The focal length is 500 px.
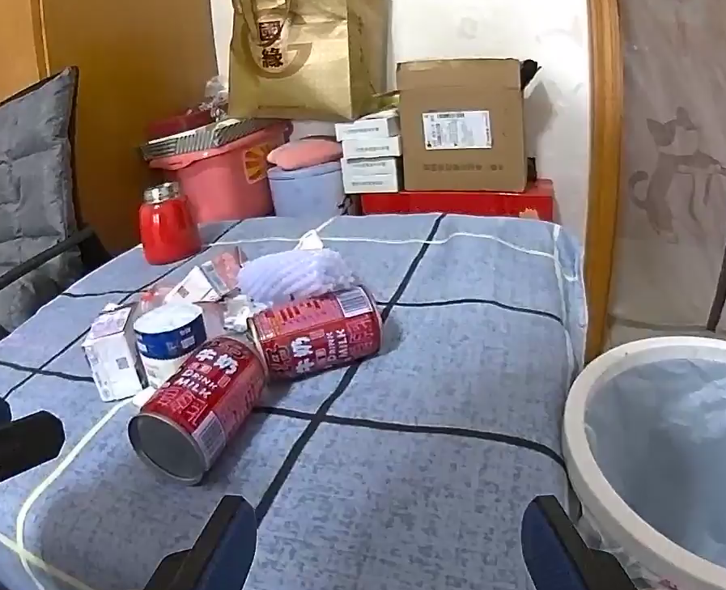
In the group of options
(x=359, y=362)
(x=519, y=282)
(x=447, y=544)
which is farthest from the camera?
(x=519, y=282)

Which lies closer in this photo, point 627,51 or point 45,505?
point 45,505

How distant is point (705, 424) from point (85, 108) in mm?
1115

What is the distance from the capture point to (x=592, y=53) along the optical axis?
88.7 cm

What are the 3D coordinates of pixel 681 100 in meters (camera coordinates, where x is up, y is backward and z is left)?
(0.554, -1.050, -0.816)

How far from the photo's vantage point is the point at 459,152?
933 millimetres

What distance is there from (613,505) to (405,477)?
0.348 ft

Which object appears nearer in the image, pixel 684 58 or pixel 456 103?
pixel 456 103

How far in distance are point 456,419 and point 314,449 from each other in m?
0.082

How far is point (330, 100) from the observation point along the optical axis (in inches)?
37.28

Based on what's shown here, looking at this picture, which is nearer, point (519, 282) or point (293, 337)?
point (293, 337)

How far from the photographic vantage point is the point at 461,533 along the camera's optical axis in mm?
203

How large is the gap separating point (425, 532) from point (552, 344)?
7.81 inches

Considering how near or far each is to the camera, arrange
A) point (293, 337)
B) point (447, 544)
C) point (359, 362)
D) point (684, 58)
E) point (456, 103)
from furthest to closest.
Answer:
point (684, 58), point (456, 103), point (359, 362), point (293, 337), point (447, 544)

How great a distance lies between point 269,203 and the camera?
1159 millimetres

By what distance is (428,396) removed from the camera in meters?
0.300

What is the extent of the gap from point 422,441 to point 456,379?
0.064m

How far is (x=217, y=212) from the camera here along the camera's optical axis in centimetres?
105.1

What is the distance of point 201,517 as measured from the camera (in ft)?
0.741

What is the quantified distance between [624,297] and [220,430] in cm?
139.3

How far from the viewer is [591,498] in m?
0.211

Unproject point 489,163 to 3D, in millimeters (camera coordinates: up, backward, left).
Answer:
(262, -927, -240)

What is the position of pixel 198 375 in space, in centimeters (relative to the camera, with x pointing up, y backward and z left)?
(-4.2, -26.5, 9.2)
